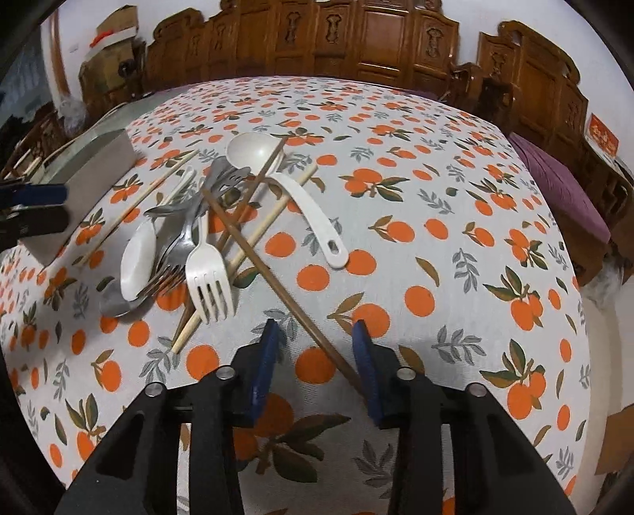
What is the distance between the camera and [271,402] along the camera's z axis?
0.351 feet

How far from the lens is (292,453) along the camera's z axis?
3.62 inches

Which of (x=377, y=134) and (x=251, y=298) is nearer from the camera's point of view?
(x=251, y=298)

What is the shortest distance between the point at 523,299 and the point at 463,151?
23.1 cm

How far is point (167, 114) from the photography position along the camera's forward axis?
1.253 feet

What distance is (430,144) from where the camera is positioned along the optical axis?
0.266 metres

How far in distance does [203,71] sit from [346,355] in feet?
5.703

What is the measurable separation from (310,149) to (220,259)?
0.555ft

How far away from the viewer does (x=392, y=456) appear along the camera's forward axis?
89 millimetres

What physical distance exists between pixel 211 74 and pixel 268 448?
1714mm

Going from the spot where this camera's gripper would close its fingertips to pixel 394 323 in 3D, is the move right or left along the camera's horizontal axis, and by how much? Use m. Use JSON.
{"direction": "right", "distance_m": 0.044}

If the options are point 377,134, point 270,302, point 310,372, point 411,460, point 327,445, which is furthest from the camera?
point 377,134

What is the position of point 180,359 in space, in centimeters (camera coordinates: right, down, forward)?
(-7.7, 5.2, 11.7)

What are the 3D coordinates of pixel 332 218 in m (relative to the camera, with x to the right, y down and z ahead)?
(0.012, -0.036, 0.178)

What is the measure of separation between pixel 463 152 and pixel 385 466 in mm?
358

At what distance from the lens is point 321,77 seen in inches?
36.99

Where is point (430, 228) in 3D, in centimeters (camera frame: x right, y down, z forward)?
(9.0, -3.0, 17.5)

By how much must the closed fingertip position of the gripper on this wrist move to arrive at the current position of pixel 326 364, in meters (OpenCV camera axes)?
(0.005, 0.013, -0.010)

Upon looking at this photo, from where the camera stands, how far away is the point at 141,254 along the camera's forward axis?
137 millimetres

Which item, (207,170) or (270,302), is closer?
(270,302)

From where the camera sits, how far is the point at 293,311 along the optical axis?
136 mm

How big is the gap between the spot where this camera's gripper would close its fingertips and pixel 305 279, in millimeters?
36

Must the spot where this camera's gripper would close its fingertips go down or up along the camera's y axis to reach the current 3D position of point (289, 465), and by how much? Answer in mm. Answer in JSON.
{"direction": "down", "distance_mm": 58}

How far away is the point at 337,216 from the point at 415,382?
0.444 ft

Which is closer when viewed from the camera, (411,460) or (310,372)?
(411,460)

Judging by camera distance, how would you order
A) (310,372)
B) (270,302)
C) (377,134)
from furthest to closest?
(377,134), (270,302), (310,372)

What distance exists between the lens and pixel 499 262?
0.158 m
